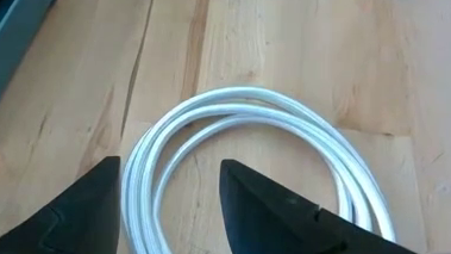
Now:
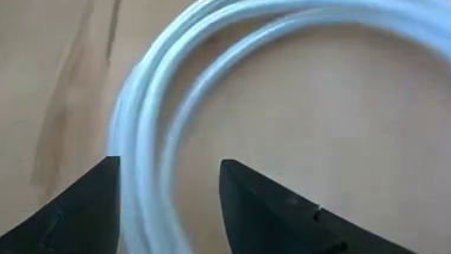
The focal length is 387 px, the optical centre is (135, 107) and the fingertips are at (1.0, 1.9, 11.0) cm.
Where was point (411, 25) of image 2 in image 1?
[297, 131]
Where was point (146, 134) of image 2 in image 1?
[147, 179]
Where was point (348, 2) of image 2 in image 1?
[266, 112]
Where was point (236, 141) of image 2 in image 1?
[199, 188]
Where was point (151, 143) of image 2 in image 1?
[150, 185]
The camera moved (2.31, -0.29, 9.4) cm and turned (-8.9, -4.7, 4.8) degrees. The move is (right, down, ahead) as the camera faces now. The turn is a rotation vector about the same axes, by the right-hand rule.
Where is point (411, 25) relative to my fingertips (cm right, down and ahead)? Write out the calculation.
Same point in image 1: (297, 131)
Lens distortion: small
Without the rotation = (297, 131) rotated by (8.9, 4.7, -4.8) degrees = (336, 55)
Parallax in x = 336 − 411 = -75 px
Pixels from centre = 336 − 135 = 201 px
Depth = (focal length × move right − pixels from centre × move ahead) ÷ parallax = (387 × 2.31 − 201 × 9.4) ÷ (-75) = (893.97 − 1889.4) ÷ (-75) = -995.43 ÷ (-75) = 13.3 cm
Right of the camera = (x − centre x) × depth ÷ focal length = (411 − 135) × 13.3 ÷ 387 = 9.5 cm
Down from the camera = (y − centre y) × depth ÷ focal length = (25 − 107) × 13.3 ÷ 387 = -2.8 cm
Offset = (right, down, depth) − fingertips = (9.5, -2.8, 13.3) − (1.0, 1.9, 11.0) = (8.5, -4.7, 2.3) cm
Between the fingers? no
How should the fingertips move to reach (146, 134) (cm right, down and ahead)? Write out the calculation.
Same point in image 1: (147, 179)
Lens distortion: small
Without the rotation = (147, 179) rotated by (8.9, 4.7, -4.8) degrees = (182, 116)
Parallax in x = 182 − 146 = 36 px
Pixels from centre = 182 − 135 = 47 px
Depth = (focal length × move right − pixels from centre × move ahead) ÷ parallax = (387 × 2.31 − 47 × 9.4) ÷ 36 = (893.97 − 441.8) ÷ 36 = 452.17 ÷ 36 = 12.6 cm
Right of the camera = (x − centre x) × depth ÷ focal length = (146 − 135) × 12.6 ÷ 387 = 0.4 cm
Down from the camera = (y − centre y) × depth ÷ focal length = (134 − 107) × 12.6 ÷ 387 = 0.9 cm
Offset = (right, down, depth) − fingertips = (0.4, 0.9, 12.6) − (1.0, 1.9, 11.0) = (-0.6, -1.0, 1.6) cm
Between the fingers? no
